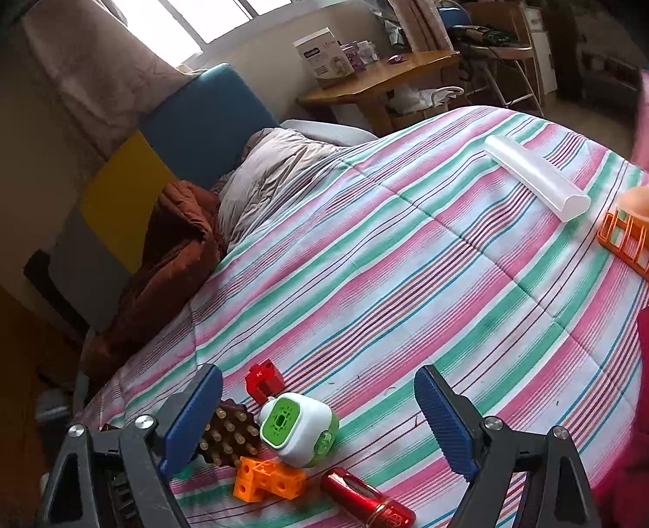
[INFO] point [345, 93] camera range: 70 centimeters
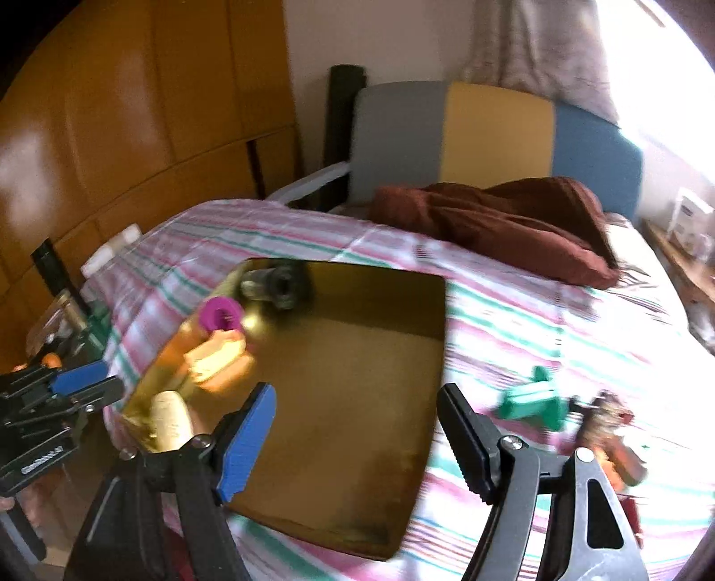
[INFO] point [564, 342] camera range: 28 centimeters
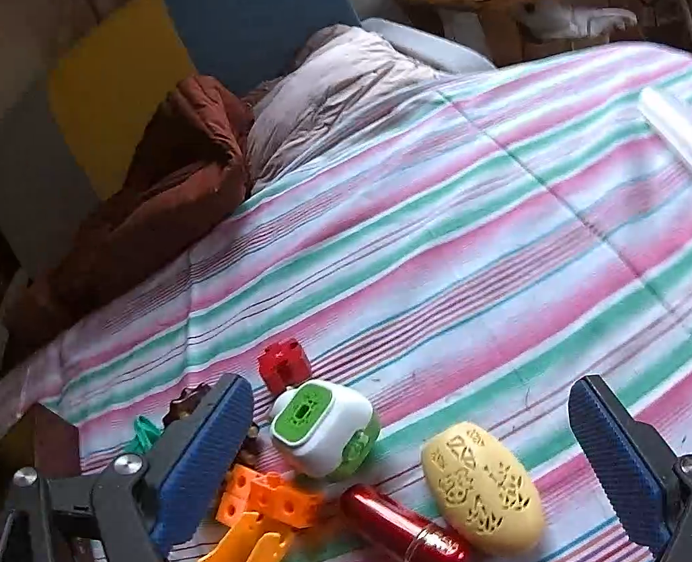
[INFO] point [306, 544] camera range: 20 centimeters
